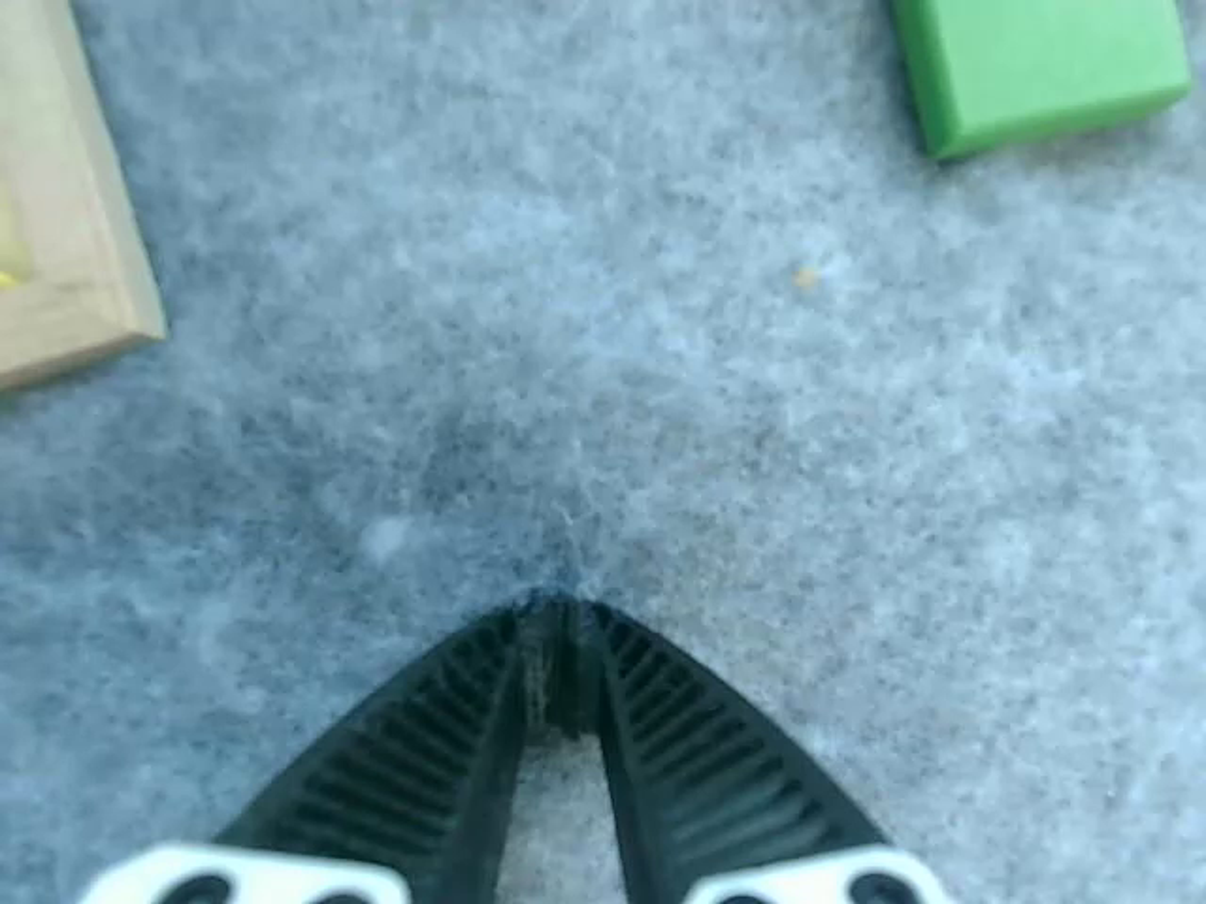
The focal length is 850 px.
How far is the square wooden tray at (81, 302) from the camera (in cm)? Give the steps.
True size ≈ 4.2 cm
Edge pixels: (81, 49), (81, 362)
Size in the image = 362 - 49 = 313 px
Distance = focal length · true size / size in the image = 850 · 4.2 / 313 = 11.4 cm
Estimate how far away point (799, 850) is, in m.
0.08
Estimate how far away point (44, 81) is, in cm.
11.0
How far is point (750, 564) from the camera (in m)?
0.13
